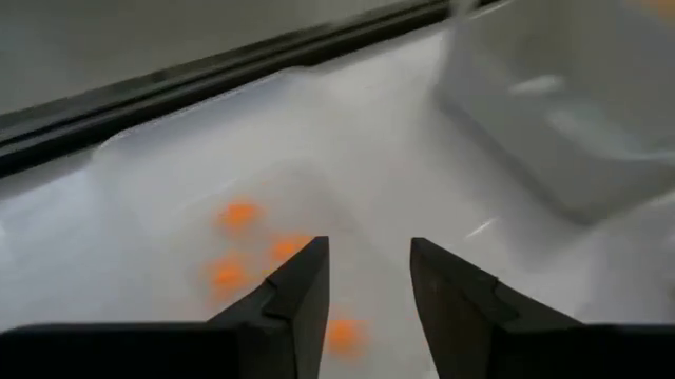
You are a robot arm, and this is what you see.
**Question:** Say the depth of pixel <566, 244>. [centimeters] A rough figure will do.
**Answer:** About 24 centimetres.

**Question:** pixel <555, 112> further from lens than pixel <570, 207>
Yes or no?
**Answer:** Yes.

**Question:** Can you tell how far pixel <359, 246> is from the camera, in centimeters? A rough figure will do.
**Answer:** About 22 centimetres.

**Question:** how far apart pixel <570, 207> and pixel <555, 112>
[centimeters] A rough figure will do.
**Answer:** About 11 centimetres.

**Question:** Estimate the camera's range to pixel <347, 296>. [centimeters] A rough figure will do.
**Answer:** About 20 centimetres.

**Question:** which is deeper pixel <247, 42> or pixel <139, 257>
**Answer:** Pixel <247, 42>.

